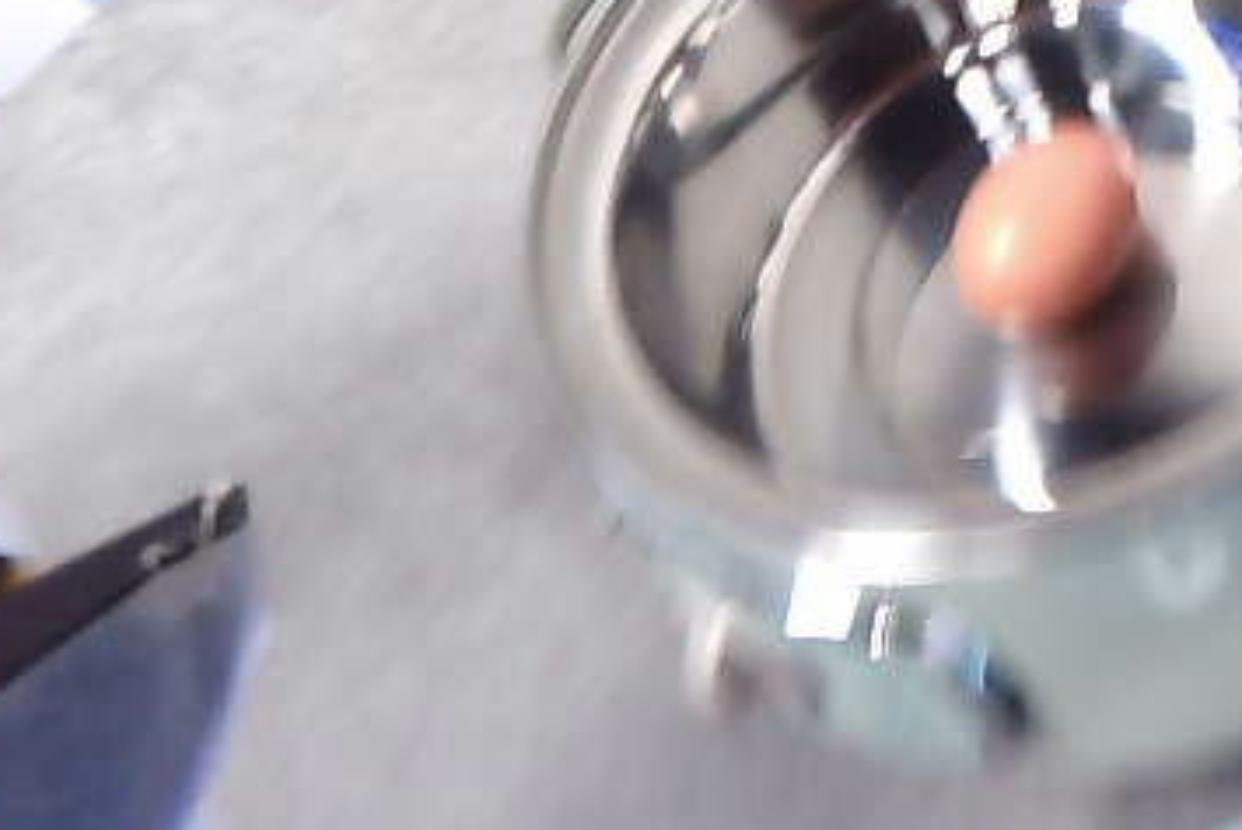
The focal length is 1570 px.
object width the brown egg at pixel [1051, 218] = 5.4 centimeters
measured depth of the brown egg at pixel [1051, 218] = 38.7 centimeters
